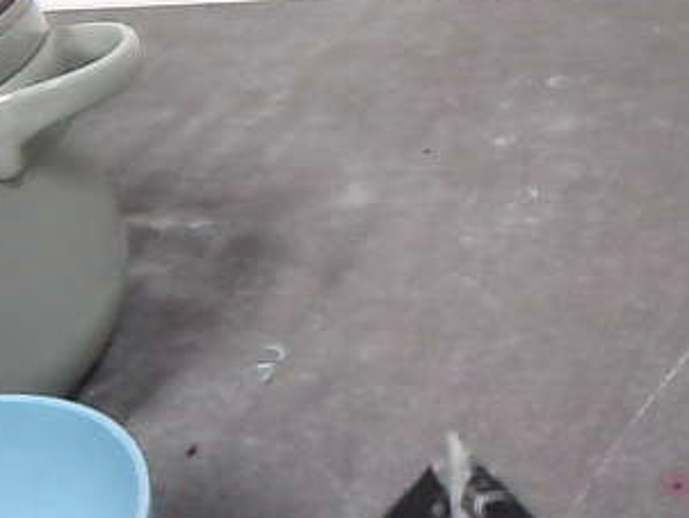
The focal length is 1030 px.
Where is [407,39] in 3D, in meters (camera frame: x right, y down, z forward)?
(0.043, -0.148, 0.699)

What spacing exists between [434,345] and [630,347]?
7.3 centimetres

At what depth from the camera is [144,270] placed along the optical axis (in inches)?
18.66

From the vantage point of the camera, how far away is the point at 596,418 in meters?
0.33

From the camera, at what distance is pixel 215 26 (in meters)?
0.79

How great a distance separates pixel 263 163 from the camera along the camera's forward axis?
560mm

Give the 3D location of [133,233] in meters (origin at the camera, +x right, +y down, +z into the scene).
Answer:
(-0.100, -0.012, 0.509)

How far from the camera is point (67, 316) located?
358 mm

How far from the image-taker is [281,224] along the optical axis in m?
0.49

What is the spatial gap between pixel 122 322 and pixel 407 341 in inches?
4.91

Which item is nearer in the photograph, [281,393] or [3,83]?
[3,83]

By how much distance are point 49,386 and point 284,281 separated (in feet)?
0.40

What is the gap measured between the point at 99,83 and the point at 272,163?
23.5 centimetres

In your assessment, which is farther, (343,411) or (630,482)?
(343,411)

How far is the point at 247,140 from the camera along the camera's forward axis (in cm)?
58.9

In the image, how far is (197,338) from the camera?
41.9cm

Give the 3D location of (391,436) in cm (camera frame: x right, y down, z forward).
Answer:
(1.6, 6.0, 34.4)

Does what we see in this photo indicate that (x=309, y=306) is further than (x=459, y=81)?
No

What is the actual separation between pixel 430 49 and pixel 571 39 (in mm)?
93

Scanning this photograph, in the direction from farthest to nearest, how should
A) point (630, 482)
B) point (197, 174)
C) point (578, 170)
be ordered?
1. point (197, 174)
2. point (578, 170)
3. point (630, 482)

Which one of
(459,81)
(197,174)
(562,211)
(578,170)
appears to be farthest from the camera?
(459,81)

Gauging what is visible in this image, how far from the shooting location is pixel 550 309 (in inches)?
15.45

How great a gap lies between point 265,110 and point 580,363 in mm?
320
